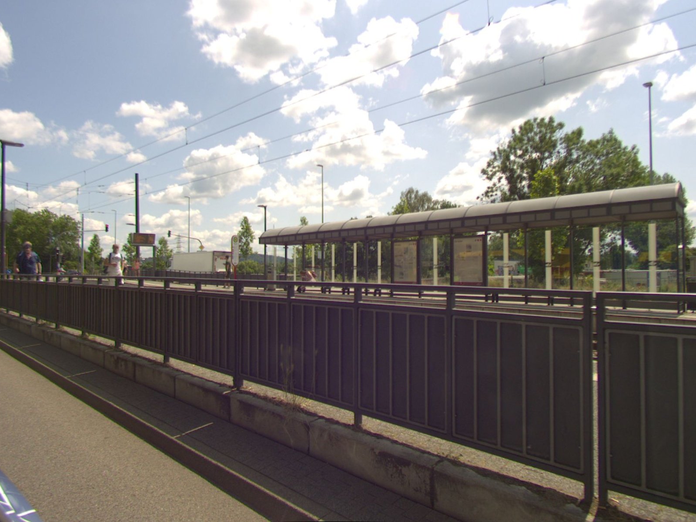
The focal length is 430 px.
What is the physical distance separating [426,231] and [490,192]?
36504 mm

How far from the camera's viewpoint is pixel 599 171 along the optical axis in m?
40.2

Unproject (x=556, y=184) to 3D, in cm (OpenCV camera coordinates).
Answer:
(1472, -522, 3109)

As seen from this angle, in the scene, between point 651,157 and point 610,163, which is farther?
point 610,163

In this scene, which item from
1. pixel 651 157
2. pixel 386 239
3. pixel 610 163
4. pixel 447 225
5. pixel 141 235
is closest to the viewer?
pixel 447 225

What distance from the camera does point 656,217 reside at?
1239 centimetres

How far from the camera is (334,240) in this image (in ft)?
67.9

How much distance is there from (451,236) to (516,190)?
1273 inches

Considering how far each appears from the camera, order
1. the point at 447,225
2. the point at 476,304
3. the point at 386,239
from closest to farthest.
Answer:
the point at 476,304 → the point at 447,225 → the point at 386,239

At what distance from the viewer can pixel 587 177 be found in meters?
45.0

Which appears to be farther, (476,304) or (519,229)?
(519,229)

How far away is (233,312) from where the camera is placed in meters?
15.9

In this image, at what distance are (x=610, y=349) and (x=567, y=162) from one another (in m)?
39.1

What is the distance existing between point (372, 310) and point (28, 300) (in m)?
9.63

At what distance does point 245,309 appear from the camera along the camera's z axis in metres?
17.7

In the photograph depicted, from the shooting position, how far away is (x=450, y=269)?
16.4m

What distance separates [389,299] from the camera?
15.8 metres

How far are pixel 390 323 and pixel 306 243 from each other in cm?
847

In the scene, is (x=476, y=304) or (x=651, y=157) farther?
(x=651, y=157)

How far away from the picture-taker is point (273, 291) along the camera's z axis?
22540mm

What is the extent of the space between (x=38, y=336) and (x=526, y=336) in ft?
33.2

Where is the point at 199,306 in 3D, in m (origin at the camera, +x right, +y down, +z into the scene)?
(-6.20, 1.86, 17.89)

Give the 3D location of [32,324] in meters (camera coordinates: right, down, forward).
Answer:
(-6.24, 1.22, 8.40)
